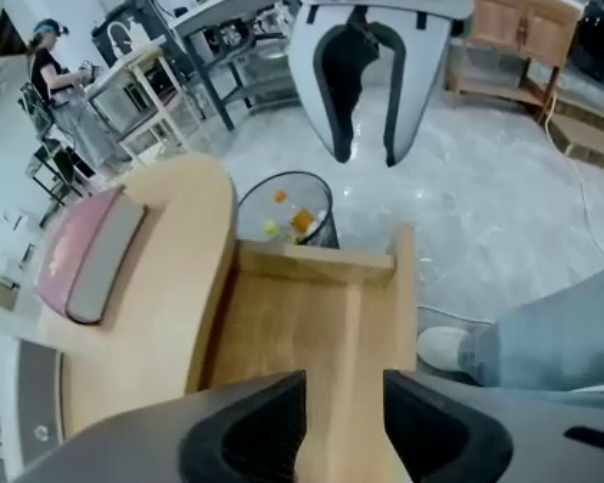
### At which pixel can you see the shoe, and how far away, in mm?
[445, 348], 400 mm

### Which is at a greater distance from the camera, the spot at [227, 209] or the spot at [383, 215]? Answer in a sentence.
I'd go with the spot at [383, 215].

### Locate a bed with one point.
There isn't a bed in this view.

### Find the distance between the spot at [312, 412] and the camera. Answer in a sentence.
It's roughly 202 mm from the lens.

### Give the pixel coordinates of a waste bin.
[284, 211]

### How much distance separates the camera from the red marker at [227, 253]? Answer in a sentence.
I can't find the red marker in this picture.

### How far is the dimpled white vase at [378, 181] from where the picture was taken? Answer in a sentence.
This image doesn't seem to have a dimpled white vase in it.

